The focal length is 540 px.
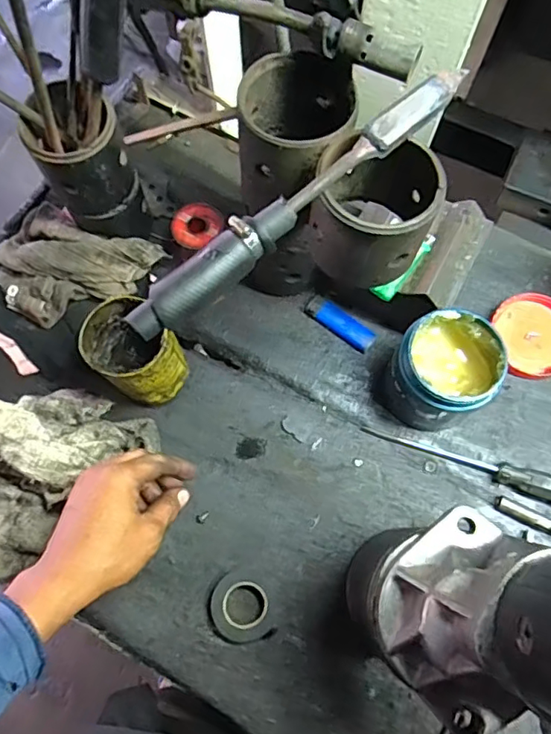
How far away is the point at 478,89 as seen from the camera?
2.188 m

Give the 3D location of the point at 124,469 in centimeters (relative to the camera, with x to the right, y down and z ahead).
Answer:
(-12.0, 8.1, 42.8)

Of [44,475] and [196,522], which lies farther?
[196,522]

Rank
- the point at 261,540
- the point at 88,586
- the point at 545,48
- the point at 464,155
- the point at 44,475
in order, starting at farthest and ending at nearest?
the point at 545,48
the point at 464,155
the point at 261,540
the point at 44,475
the point at 88,586

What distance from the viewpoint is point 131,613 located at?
0.494 metres

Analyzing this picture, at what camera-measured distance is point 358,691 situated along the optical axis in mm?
475

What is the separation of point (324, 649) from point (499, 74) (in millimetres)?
2313

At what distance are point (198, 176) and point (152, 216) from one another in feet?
0.332

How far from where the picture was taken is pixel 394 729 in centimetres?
46.6

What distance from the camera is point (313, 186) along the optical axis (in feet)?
1.166

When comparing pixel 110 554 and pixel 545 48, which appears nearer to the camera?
pixel 110 554

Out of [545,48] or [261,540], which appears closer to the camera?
[261,540]

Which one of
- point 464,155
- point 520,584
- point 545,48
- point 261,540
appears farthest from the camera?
point 545,48

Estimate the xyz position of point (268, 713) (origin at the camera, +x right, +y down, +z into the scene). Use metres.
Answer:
(-0.006, 0.300, 0.468)

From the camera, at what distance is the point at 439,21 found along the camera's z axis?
58.9 centimetres

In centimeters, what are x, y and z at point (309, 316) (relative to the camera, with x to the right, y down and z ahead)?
(3.7, -5.4, 58.6)

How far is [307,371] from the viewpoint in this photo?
56.7 centimetres

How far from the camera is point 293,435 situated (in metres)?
0.543

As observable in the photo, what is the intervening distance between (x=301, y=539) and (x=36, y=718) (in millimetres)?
1043

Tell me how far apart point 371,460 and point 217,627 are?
0.693 ft

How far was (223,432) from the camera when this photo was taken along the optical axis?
0.553m

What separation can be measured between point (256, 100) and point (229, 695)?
0.502 metres

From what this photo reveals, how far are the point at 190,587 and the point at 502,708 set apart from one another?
0.906ft
